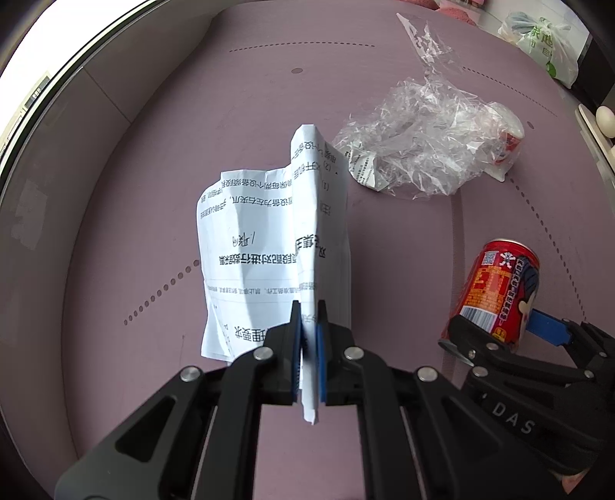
**The spot at pixel <227, 217> is how far from the camera? (Unit: centimetres)**
13.1

**Tell me the distance from the viewpoint to the spot at pixel <300, 49>. (Unit: centimetres)**
30.0

**What's the depth to the spot at pixel <258, 333>? (Unit: centimetres)**
12.3

**Could you check which is nearer to the camera, the spot at pixel <425, 112> or the spot at pixel <117, 346>?**
spot at pixel <425, 112>

**Depth to the spot at pixel <235, 161>, please. (Unit: centimetres)**
24.0

**the camera and the spot at pixel <175, 174> less than 10 cm apart? True or false?**
False

